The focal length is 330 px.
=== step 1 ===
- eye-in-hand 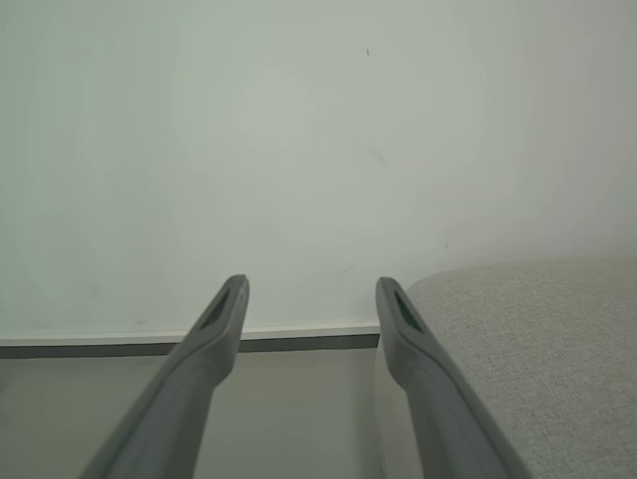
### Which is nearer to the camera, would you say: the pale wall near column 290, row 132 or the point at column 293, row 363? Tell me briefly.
The pale wall near column 290, row 132 is closest.

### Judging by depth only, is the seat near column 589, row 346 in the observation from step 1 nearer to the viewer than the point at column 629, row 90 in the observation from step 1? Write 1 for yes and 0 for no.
1

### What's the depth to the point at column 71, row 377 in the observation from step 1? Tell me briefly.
Depth: 71.9cm.

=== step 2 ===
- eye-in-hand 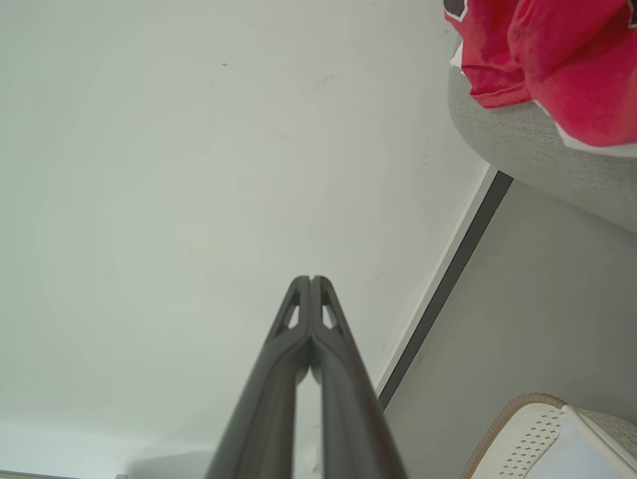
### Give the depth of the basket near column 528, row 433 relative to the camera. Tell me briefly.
Roughly 38.4cm from the viewpoint.

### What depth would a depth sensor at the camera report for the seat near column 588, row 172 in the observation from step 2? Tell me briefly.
Approximately 21.5cm.

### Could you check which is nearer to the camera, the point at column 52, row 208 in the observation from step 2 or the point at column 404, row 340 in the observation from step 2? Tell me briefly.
That would be the point at column 52, row 208 in the observation from step 2.

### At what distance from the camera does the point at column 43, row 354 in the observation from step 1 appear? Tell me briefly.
Approximately 76.4cm.

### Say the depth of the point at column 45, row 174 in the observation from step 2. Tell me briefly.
I'd estimate 58.0cm.

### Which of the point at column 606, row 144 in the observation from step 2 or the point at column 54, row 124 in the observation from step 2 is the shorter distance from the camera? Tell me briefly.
The point at column 606, row 144 in the observation from step 2, it seems.

